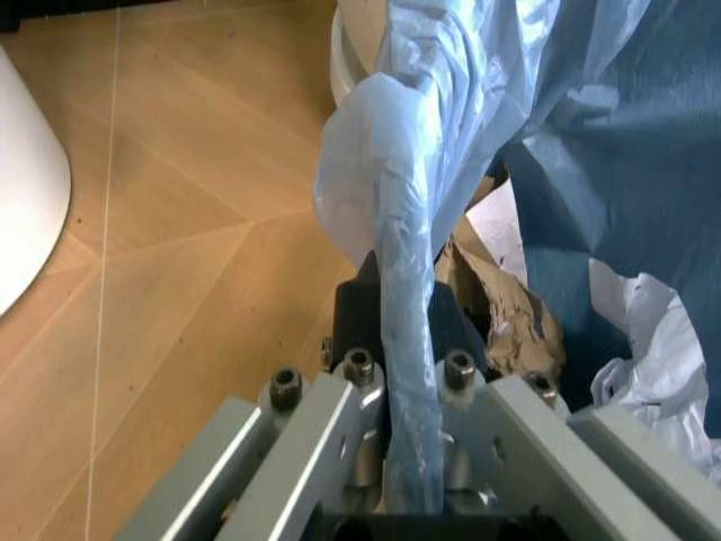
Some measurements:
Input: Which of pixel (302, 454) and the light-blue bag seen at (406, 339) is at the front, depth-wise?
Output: It looks like pixel (302, 454) is nearer.
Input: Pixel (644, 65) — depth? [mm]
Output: Roughly 156mm.
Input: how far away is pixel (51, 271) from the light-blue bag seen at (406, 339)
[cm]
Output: roughly 57.4cm
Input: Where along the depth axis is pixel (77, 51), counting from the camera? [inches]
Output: About 25.4in.
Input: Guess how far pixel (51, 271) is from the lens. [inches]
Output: Approximately 19.0in.
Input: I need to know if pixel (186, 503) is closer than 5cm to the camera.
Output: no
